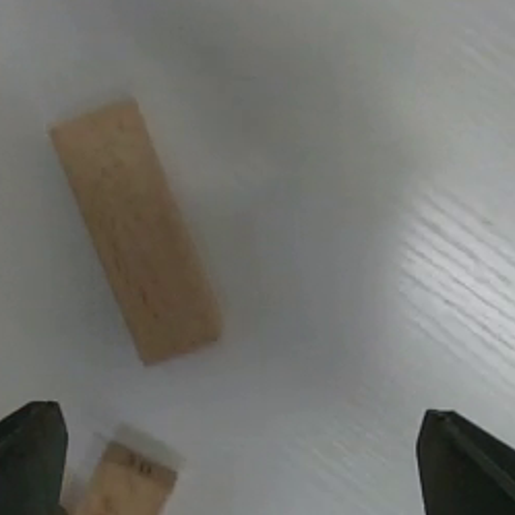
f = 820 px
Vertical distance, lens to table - 0.25 m
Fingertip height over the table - 0.10 m
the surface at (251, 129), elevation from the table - 0.00 m
